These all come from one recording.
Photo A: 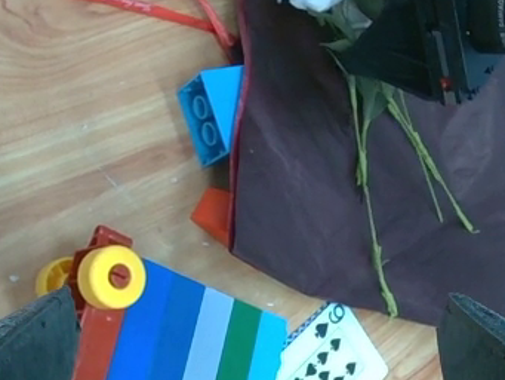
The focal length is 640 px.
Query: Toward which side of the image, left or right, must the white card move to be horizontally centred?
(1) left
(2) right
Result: 1
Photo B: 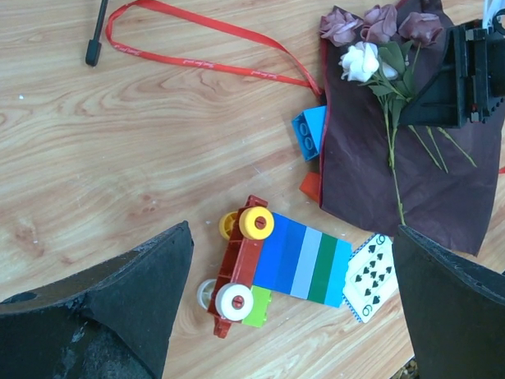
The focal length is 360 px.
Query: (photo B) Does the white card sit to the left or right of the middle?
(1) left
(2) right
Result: 2
